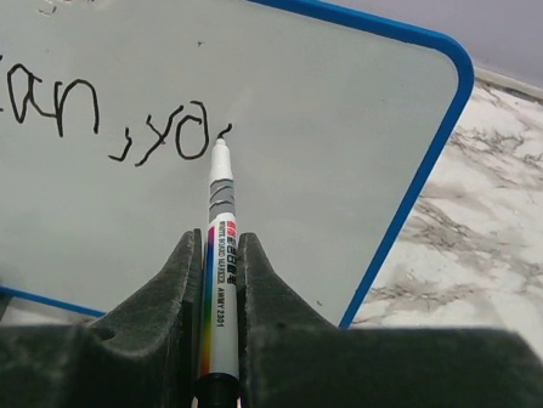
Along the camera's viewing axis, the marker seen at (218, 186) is 0.17 meters out.
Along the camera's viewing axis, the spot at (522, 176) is 0.48 meters out.
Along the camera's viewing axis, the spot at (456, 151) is 0.48 meters out.
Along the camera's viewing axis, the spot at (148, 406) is 0.06 meters out.
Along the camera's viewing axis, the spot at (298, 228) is 0.24 meters out.
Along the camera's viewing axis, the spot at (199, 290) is 0.11 meters out.
